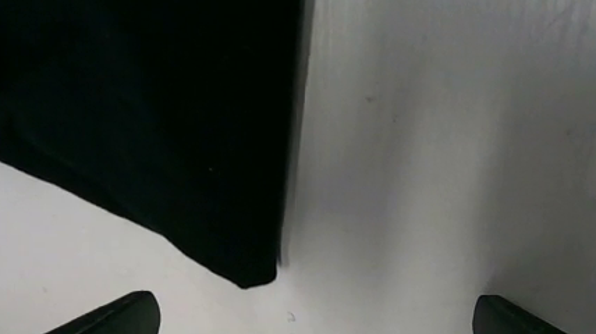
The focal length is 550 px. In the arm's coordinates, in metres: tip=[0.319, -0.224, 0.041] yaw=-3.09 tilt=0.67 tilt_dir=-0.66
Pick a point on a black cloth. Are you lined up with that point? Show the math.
Black cloth: pixel (105, 45)
Where the gripper would land if lowered vertically: (361, 264)
Error right in the image ≈ -0.085 m
Error up in the image ≈ 0.061 m
Image right, in the arm's axes = (cos(yaw), sin(yaw)) = (cos(-3.09), sin(-3.09)) = (-0.999, -0.052)
Image up, in the arm's axes = (-sin(yaw), cos(yaw)) = (0.052, -0.999)
Move = error right × image right + error up × image up = -0.085 × (-0.999, -0.052) + 0.061 × (0.052, -0.999) = (0.088, -0.057) m
Target = tip + move = (0.319, -0.224) + (0.088, -0.057) = (0.407, -0.281) m
Length of the move = √(0.088² + (-0.057)²) = 0.105 m
Lined up (within 0.02 m)? 0.105 ≥ 0.02, so no
